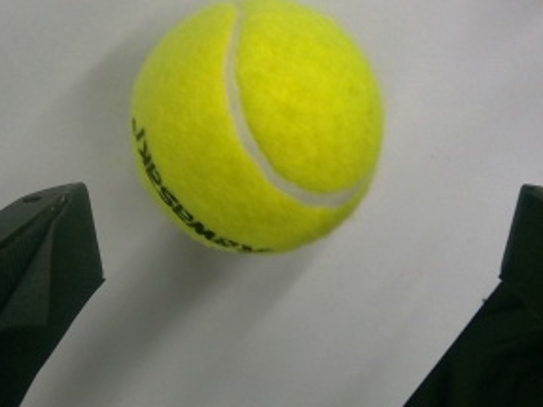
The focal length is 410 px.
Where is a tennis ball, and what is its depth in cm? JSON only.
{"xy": [258, 116], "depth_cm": 8.4}
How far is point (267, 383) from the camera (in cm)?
16.0
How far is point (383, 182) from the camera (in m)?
0.168
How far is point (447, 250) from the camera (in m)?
0.183
